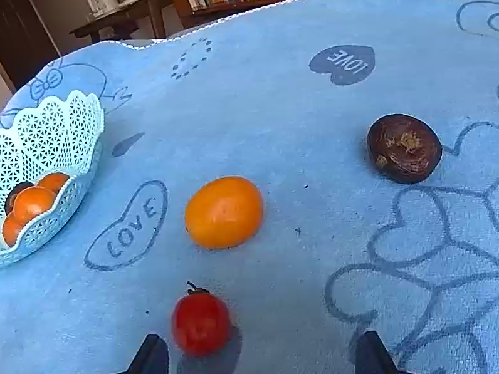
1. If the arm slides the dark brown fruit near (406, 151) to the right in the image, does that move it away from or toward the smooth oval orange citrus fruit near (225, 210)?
Away from
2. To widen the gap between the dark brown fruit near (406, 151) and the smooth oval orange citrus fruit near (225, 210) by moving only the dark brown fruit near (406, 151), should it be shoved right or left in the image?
Right
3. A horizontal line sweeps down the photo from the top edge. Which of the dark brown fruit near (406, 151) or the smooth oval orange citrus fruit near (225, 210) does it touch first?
The dark brown fruit
